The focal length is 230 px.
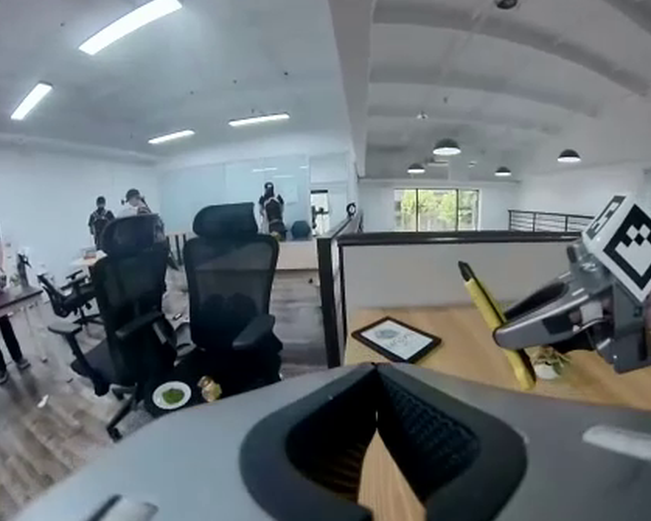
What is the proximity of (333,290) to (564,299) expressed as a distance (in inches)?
33.60

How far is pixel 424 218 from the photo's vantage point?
647.3 cm

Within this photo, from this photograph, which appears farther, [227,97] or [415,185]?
[415,185]

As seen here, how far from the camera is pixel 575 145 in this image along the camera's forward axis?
11.968ft

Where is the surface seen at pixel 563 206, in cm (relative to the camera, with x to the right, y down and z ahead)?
(670.0, -159.4, 445.8)

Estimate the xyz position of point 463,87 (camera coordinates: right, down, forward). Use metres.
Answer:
(2.683, -3.648, 3.602)

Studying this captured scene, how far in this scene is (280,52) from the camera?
317.1cm

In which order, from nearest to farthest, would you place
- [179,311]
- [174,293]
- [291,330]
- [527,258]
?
[527,258], [291,330], [179,311], [174,293]

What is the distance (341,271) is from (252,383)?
1.958 ft

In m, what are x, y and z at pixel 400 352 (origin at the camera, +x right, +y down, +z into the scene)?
(0.182, 0.237, 0.553)

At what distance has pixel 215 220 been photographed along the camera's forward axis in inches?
46.10

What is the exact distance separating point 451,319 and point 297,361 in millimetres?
1459

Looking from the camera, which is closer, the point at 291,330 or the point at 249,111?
the point at 291,330

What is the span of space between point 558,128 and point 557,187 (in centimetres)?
178.8

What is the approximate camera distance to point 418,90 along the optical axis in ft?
13.22

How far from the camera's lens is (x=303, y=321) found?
2493mm

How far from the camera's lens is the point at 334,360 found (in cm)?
104.1

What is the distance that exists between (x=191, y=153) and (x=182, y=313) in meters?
4.49

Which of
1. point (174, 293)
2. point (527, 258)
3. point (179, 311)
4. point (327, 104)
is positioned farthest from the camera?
point (327, 104)

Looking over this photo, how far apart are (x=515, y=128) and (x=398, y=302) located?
717.2 cm

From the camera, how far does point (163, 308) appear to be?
2.99 meters

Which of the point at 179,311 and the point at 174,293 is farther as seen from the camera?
the point at 174,293

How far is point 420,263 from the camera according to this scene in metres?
0.79
